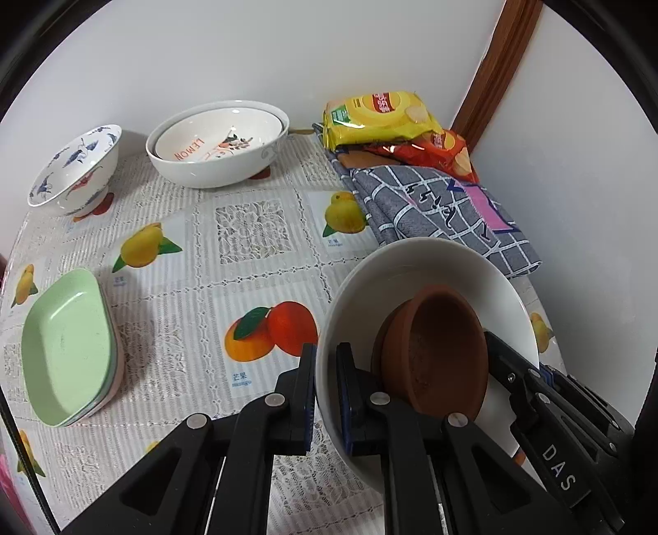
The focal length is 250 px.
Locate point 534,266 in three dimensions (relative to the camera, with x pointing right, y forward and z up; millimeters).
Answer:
(308, 280, 30)

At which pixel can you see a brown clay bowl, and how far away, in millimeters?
(440, 349), 125 millimeters

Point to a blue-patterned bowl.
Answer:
[75,168]

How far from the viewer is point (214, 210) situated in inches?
10.53

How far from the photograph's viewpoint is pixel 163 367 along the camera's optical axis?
0.183 metres

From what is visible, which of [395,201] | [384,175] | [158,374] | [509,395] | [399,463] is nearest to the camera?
[399,463]

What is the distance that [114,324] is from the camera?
0.170 metres

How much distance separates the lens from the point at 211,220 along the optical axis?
0.860 ft

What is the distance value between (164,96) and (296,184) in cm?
28.0

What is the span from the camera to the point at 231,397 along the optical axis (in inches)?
7.32

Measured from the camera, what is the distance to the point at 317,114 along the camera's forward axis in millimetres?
391

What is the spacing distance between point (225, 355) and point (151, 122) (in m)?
0.399

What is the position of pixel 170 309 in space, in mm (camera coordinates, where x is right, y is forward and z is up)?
(-148, 209, -21)

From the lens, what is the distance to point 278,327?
8.78 inches

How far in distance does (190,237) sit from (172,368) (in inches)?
5.58

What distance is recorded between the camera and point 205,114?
298mm

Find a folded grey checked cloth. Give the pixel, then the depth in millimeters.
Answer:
(436, 206), 300 millimeters

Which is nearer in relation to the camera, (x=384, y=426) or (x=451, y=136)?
(x=384, y=426)

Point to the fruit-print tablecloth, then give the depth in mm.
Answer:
(247, 247), 258 mm

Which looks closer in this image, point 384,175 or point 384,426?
point 384,426

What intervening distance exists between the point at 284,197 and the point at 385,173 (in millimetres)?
132
